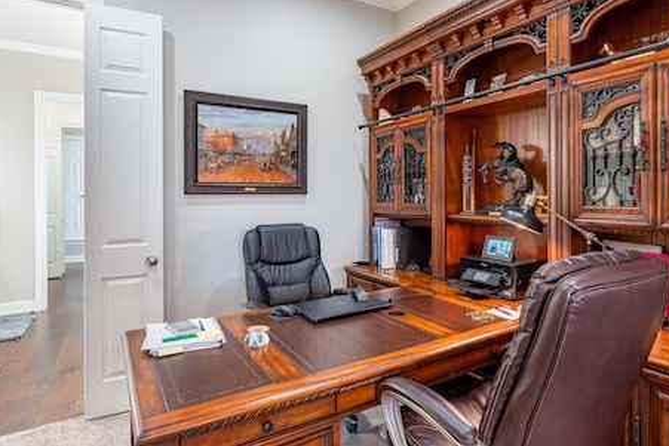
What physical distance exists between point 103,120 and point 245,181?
970mm

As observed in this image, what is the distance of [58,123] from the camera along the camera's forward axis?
693 cm

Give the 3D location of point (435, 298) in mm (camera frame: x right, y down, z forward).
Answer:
(564, 412, 2306)

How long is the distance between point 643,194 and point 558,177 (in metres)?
0.41

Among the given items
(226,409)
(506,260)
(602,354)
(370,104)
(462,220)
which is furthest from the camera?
(370,104)

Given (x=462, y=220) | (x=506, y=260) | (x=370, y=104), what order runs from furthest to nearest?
(x=370, y=104) → (x=462, y=220) → (x=506, y=260)

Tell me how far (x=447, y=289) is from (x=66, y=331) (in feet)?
12.8

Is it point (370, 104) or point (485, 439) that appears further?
point (370, 104)

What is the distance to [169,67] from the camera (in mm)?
2952

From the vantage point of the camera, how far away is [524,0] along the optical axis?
208 centimetres

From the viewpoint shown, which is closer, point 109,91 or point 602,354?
point 602,354

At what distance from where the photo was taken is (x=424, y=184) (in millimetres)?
2942

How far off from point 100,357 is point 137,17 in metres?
2.12

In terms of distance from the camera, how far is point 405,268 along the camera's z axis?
10.7 feet

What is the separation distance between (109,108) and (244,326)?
1715mm

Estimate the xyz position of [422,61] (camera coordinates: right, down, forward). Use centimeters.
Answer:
(64, -117, 292)

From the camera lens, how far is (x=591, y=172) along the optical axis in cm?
190

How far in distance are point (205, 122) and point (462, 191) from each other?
74.0 inches

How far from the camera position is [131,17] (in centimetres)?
269

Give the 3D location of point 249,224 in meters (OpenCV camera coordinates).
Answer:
(-0.62, 0.00, 3.29)

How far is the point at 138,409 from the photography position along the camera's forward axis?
3.94 ft

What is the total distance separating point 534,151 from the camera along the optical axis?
2.49 m

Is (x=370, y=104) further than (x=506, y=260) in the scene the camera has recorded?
Yes
